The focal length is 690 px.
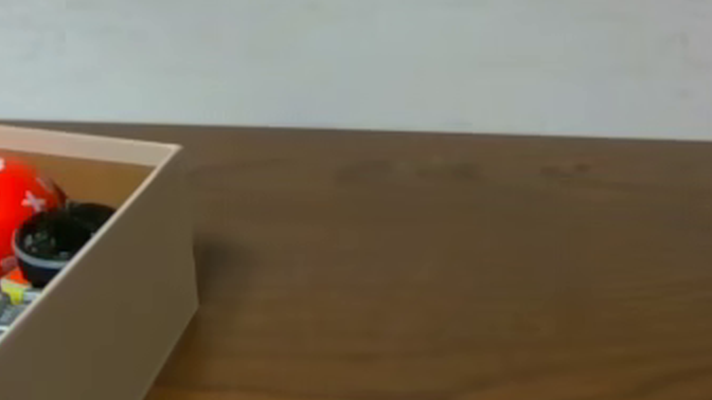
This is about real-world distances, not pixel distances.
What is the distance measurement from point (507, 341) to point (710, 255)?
18.0cm

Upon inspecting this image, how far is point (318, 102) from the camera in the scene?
0.62 meters

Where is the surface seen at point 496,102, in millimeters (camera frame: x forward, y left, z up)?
(617, -124, 86)

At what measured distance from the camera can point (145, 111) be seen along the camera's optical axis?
0.62 m

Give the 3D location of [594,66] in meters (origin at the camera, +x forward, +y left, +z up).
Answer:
(0.601, -0.204, 0.115)

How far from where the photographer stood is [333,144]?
59.5 cm

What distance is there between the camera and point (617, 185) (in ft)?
1.80

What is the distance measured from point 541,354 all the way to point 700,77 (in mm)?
361

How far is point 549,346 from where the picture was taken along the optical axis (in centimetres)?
37.5

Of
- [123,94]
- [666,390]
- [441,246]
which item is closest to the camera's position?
[666,390]

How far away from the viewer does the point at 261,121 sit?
0.62 m

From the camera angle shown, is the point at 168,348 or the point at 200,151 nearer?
the point at 168,348

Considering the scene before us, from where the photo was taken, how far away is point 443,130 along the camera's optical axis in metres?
0.63

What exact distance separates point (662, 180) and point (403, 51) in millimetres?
235

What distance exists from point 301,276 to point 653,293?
0.705ft

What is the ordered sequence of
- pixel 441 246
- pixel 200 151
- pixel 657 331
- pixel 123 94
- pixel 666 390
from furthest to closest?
pixel 123 94, pixel 200 151, pixel 441 246, pixel 657 331, pixel 666 390

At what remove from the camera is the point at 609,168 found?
57.6cm

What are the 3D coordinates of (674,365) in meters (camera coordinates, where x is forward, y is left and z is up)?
(0.365, -0.168, -0.087)

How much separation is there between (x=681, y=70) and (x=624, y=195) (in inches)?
5.93

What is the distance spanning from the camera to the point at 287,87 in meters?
0.61

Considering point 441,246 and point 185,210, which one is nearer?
point 185,210

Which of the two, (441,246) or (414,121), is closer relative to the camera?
(441,246)

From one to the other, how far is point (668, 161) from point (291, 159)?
1.040 feet
